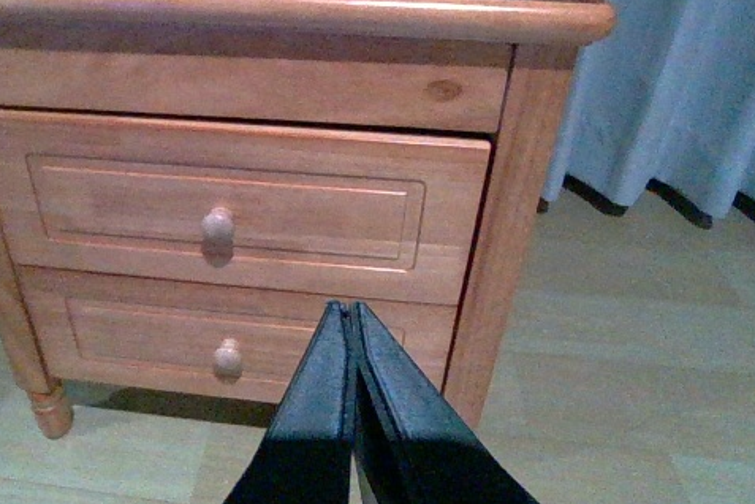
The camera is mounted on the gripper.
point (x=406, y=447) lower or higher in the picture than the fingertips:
Lower.
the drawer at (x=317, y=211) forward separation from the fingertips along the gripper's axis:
0.320 meters.
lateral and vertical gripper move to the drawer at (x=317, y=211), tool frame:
Right by 0.010 meters, down by 0.183 meters.
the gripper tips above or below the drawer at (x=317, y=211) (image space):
Below.
